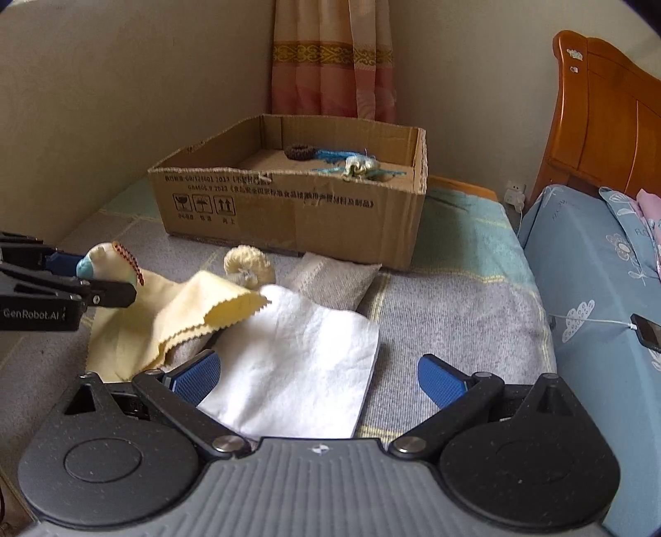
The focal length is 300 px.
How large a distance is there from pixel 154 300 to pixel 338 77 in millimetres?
740

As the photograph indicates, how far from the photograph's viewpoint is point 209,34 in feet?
1.475

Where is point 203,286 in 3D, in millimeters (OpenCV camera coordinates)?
(-72, 1, 181)

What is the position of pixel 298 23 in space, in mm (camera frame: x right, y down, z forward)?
(-57, -689, 599)

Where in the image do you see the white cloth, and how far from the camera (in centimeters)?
(298, 364), 18.0 centimeters

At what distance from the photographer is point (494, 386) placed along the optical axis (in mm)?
78

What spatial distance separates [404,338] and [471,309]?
0.205 ft

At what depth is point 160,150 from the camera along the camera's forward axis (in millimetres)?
465

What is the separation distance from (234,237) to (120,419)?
0.235 m

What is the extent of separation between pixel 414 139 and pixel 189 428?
0.437 m

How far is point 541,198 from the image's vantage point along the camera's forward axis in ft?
2.709

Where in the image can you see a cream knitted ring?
(247, 264)

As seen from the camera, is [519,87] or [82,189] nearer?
[82,189]

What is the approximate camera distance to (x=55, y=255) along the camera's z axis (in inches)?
6.56

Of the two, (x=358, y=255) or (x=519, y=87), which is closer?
(x=358, y=255)

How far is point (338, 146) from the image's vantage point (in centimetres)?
42.6

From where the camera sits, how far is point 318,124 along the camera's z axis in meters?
0.413

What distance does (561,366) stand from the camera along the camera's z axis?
1.707ft

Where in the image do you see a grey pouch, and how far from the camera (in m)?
(334, 276), 0.230 m

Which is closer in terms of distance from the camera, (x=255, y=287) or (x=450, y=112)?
(x=255, y=287)

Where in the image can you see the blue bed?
[598, 289]
